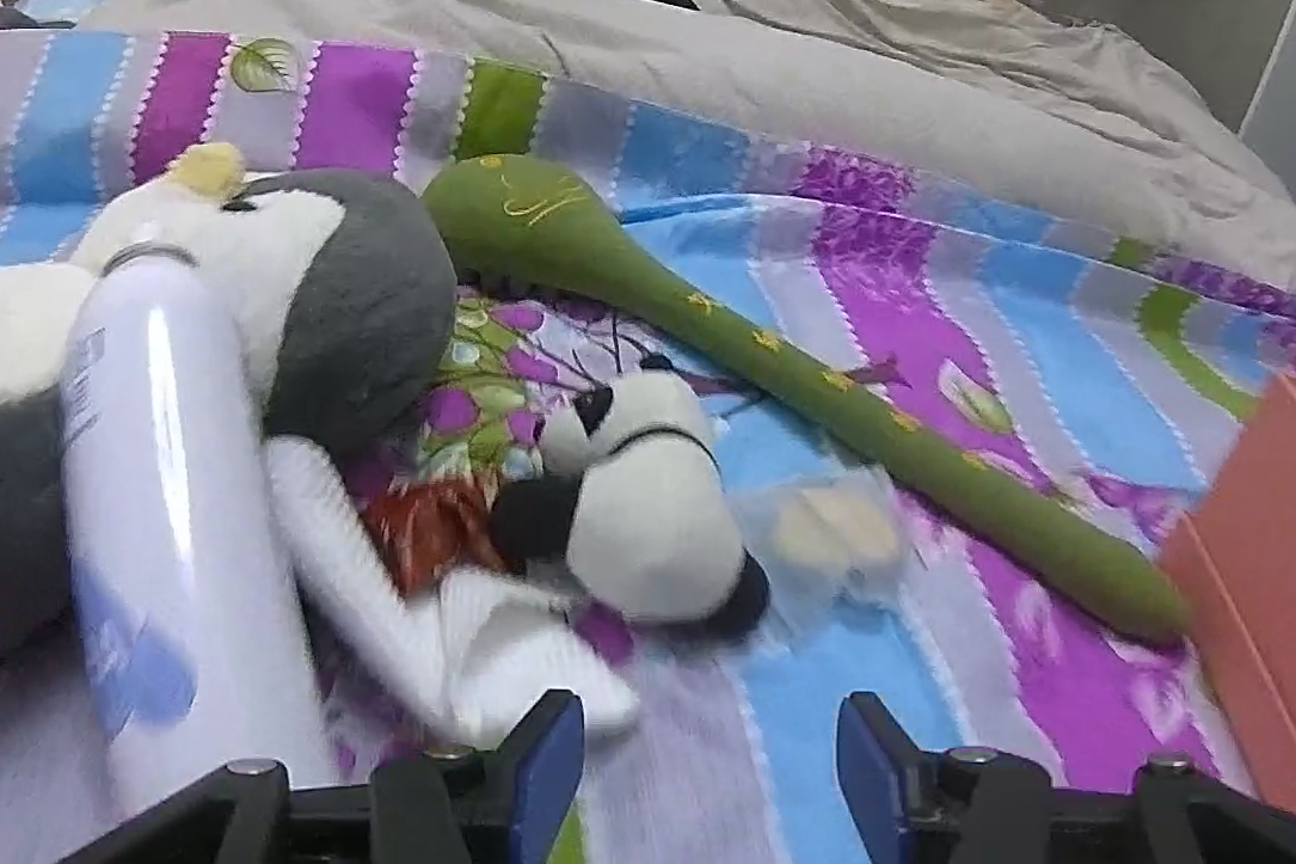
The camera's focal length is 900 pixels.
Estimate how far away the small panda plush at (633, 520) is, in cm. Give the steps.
True span ≈ 7.4 cm
Endpoints: (510, 566), (721, 488)
Apparent span = sqrt((721 - 510)^2 + (566 - 488)^2) = 225 px
Distance from the camera = focal length * true span / apparent span = 900 * 7.4 / 225 = 29.6 cm
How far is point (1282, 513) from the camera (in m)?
0.33
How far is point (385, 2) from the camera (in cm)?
50.5
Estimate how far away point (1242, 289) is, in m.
0.67
